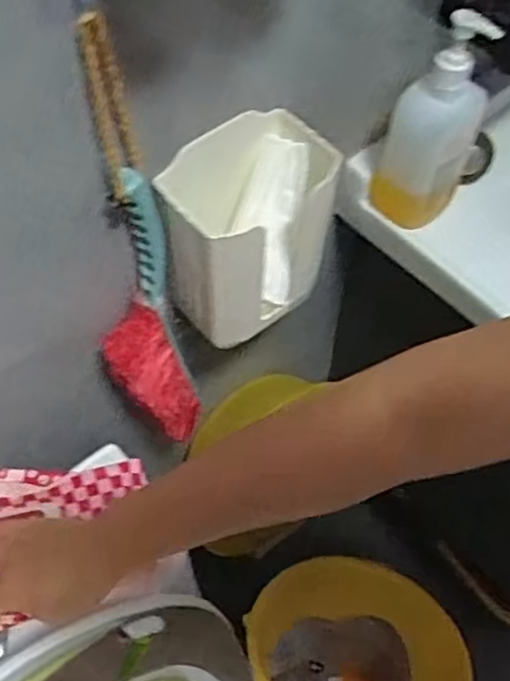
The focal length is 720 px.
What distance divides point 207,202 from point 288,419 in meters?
0.293

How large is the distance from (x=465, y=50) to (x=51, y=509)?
0.529 m

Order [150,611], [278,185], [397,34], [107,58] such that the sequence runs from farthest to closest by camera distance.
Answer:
[397,34] → [278,185] → [150,611] → [107,58]

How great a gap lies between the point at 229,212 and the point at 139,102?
8.65 inches

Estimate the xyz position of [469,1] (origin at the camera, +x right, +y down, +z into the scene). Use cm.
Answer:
(21.9, -34.6, 78.0)

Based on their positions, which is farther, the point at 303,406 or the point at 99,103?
the point at 99,103

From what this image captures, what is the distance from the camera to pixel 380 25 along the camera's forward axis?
0.754 metres

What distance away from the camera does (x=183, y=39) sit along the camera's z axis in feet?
2.359

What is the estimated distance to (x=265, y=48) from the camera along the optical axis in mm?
746

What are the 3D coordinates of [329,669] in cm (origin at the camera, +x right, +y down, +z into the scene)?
(10.9, 47.7, 101.2)

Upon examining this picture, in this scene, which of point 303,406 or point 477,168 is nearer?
point 303,406

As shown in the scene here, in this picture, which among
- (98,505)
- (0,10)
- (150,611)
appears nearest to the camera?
(0,10)

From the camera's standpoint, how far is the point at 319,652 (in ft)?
3.375

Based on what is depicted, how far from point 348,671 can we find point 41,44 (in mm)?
912

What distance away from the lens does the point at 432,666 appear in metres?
1.007

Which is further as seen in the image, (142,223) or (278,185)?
(278,185)

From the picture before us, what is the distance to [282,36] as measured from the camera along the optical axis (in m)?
0.729

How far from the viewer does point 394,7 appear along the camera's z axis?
2.420 feet

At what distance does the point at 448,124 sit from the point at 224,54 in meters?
0.234

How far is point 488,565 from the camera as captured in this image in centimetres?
117.1

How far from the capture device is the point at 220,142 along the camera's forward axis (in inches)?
24.69

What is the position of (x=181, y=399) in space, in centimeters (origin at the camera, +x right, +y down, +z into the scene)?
(-7.9, 6.3, 75.7)

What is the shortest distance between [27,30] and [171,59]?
338mm
